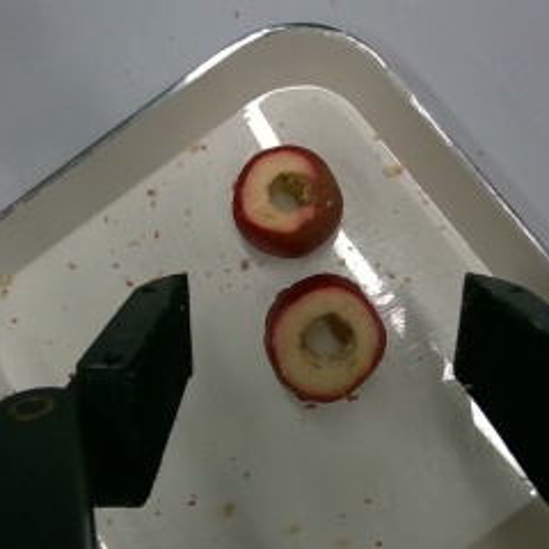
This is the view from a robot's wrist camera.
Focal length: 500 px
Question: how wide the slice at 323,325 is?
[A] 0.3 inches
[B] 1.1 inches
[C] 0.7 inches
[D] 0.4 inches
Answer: B

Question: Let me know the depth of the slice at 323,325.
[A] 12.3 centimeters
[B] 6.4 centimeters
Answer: A

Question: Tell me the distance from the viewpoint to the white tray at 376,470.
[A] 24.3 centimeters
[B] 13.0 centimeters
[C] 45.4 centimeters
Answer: B

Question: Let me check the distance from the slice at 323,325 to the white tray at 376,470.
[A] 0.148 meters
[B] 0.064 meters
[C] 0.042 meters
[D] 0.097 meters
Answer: C

